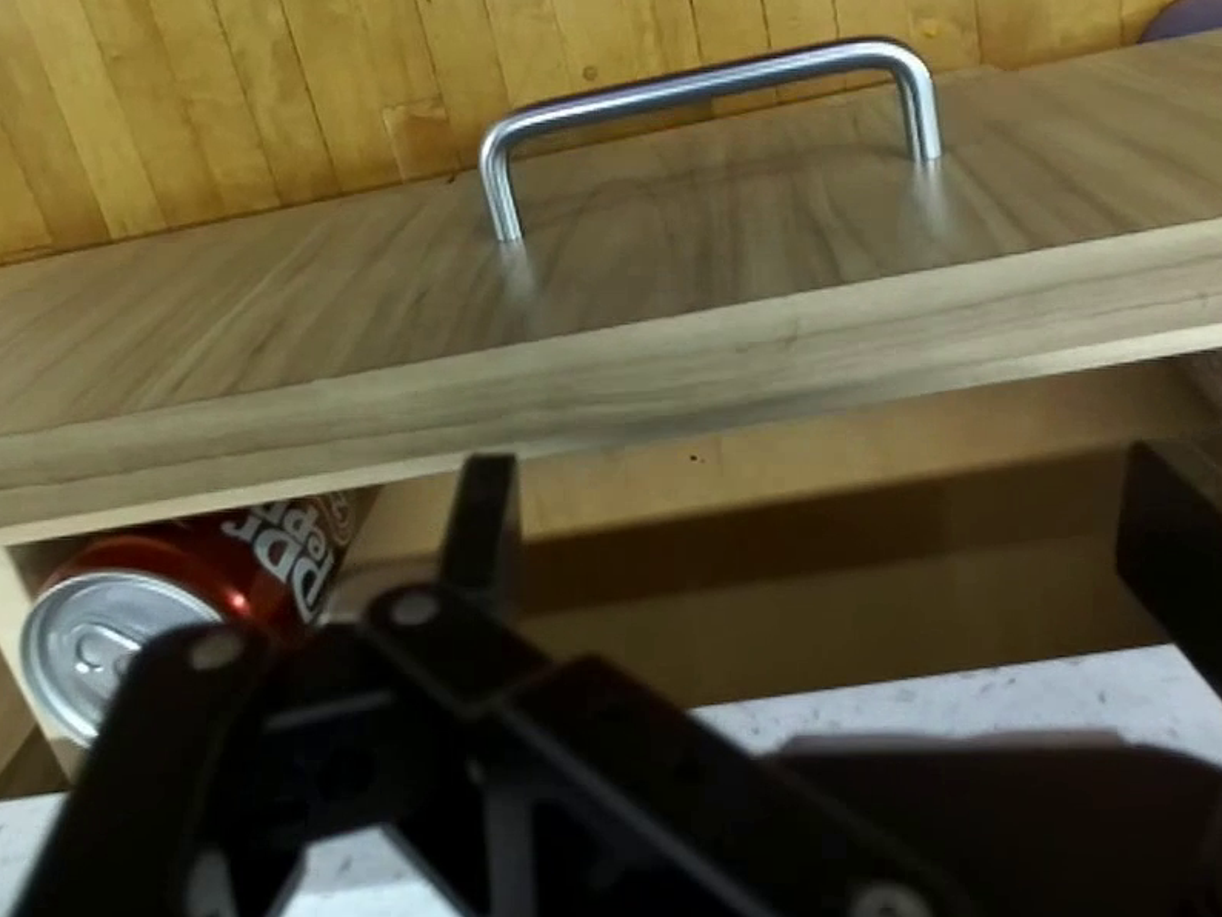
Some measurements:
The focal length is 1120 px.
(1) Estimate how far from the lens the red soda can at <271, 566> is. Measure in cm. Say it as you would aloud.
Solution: twenty-six centimetres
